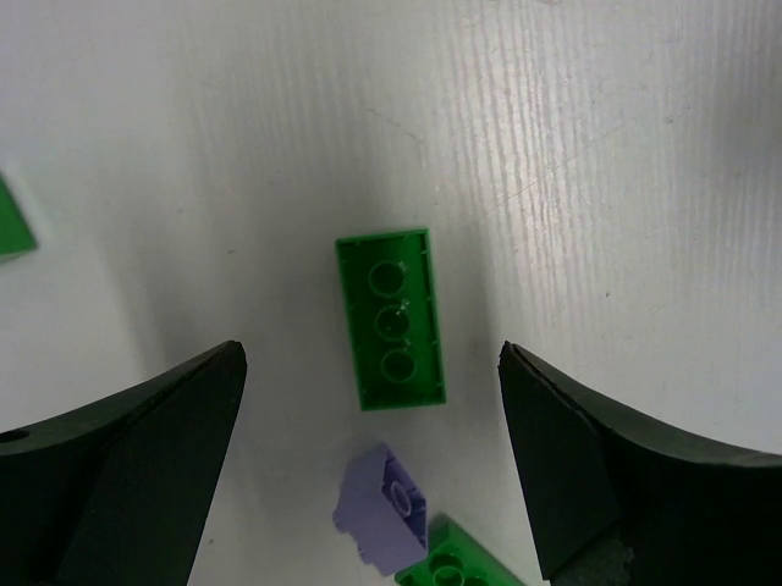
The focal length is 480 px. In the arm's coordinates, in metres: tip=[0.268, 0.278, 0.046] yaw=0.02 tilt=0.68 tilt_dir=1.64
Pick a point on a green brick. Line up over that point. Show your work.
Green brick: at (384, 267)
Where the gripper would land: (376, 334)
Offset right in the image ≈ 0.002 m
Offset up in the image ≈ 0.024 m
Image right, in the arm's axes = (cos(yaw), sin(yaw)) = (cos(0.02), sin(0.02)) = (1.000, 0.020)
Image up, in the arm's axes = (-sin(yaw), cos(yaw)) = (-0.020, 1.000)
Move = offset right × image right + offset up × image up = 0.002 × (1.000, 0.020) + 0.024 × (-0.020, 1.000) = (0.002, 0.024) m
New position = tip + move = (0.268, 0.278) + (0.002, 0.024) = (0.270, 0.302) m
Distance to move = √(0.002² + 0.024²) = 0.024 m
Lined up before moving (within 0.02 m)? 0.024 ≥ 0.02, so no
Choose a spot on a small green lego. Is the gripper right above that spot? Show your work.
Small green lego: at (17, 241)
Where the gripper would land: (376, 334)
Offset right in the image ≈ -0.130 m
Offset up in the image ≈ 0.031 m
Image right, in the arm's axes = (cos(yaw), sin(yaw)) = (cos(0.02), sin(0.02)) = (1.000, 0.020)
Image up, in the arm's axes = (-sin(yaw), cos(yaw)) = (-0.020, 1.000)
Move = offset right × image right + offset up × image up = -0.130 × (1.000, 0.020) + 0.031 × (-0.020, 1.000) = (-0.131, 0.028) m
New position = tip + move = (0.268, 0.278) + (-0.131, 0.028) = (0.137, 0.306) m
Distance to move = √((-0.131)² + 0.028²) = 0.134 m
Lined up (within 0.02 m)? 0.134 ≥ 0.02, so no
